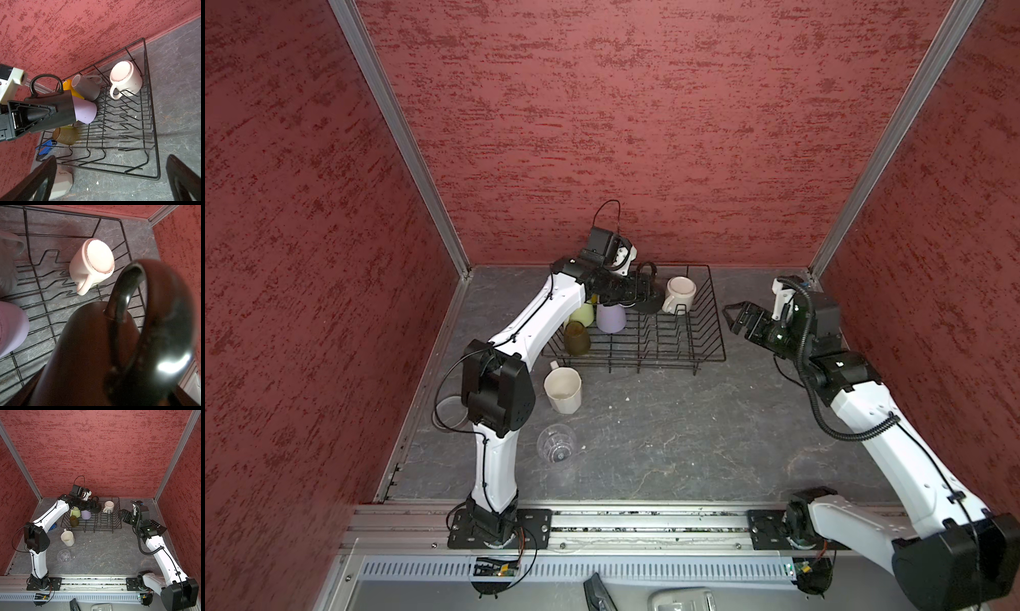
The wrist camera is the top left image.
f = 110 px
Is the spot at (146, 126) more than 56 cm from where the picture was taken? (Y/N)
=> N
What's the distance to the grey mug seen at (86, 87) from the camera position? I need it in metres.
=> 0.447 m
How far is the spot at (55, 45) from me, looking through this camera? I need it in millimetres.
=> 530 mm
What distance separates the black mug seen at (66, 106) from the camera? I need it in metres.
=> 0.258 m
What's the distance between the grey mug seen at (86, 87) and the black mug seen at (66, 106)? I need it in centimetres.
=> 20.0 cm
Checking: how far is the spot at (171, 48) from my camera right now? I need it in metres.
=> 0.367 m
